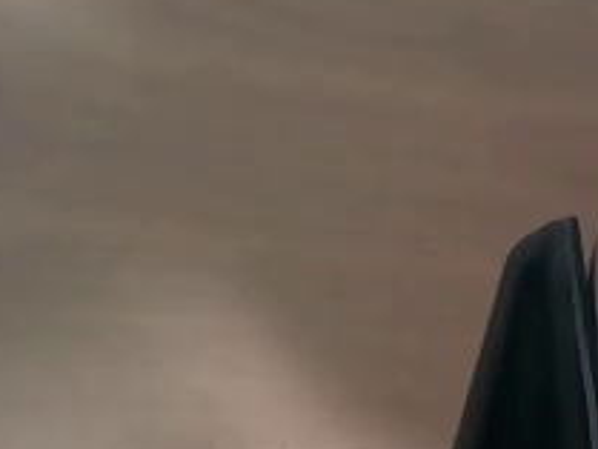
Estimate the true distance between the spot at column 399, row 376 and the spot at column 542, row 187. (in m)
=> Roughly 0.056m.
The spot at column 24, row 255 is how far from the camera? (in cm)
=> It's 16.7cm away.
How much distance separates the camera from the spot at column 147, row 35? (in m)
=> Close to 0.187m.
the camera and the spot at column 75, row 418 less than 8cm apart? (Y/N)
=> N
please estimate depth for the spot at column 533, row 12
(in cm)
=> Somewhere near 21.8cm.
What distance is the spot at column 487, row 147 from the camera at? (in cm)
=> 20.2cm from the camera.
